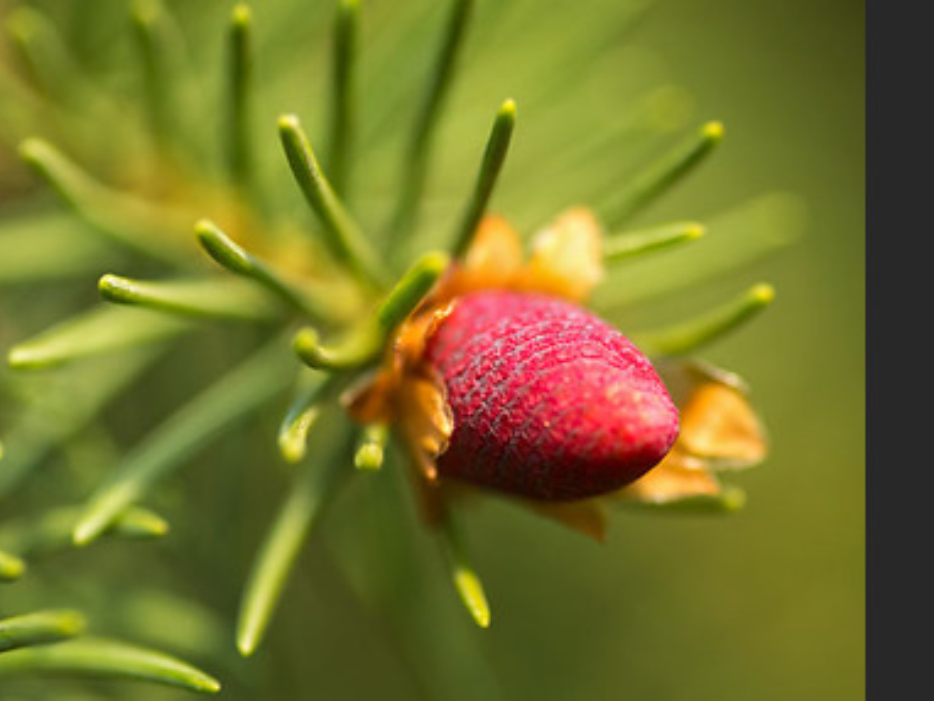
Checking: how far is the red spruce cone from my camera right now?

9.5 cm

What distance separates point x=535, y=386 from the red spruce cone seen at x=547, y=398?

0.1 cm

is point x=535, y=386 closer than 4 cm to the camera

No

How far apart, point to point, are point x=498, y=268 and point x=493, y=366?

1.3 cm

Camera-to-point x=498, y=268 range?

11.0 cm

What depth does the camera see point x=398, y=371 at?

10.5 cm

